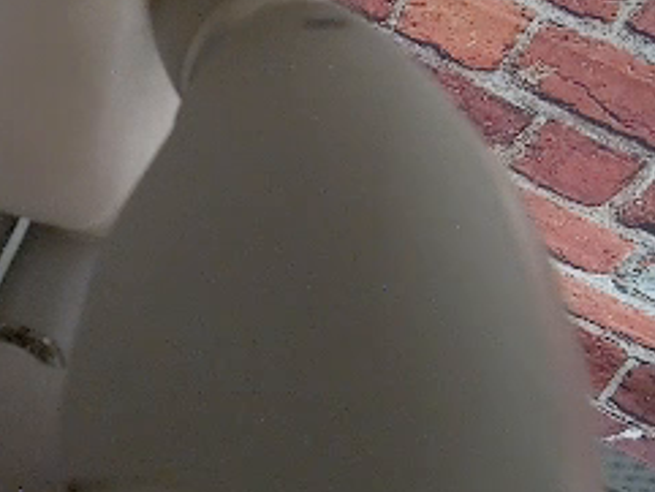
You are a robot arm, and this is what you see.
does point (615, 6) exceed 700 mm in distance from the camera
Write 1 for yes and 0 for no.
0
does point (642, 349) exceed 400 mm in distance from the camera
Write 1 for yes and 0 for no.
1
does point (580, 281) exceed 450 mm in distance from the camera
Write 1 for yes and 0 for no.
1
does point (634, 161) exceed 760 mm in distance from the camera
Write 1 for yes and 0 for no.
0
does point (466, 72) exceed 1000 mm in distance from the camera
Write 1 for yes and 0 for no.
0
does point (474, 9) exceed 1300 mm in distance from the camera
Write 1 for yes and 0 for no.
0
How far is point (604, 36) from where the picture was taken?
about 512 mm
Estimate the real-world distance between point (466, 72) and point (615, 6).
about 105 mm
